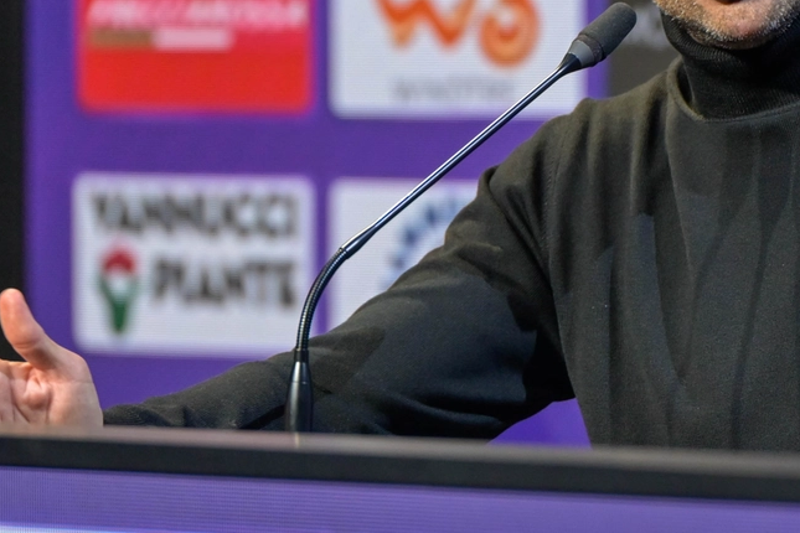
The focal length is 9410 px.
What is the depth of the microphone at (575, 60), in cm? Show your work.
Opposite edges: (622, 2), (285, 423)
Actual size across the view ≈ 33.3 cm
Size in pixels = √((622 - 285)² + (423 - 2)²) = 539 px
Depth = focal length · actual size / size in pixels = 9410 · 33.3 / 539 = 581.4 cm
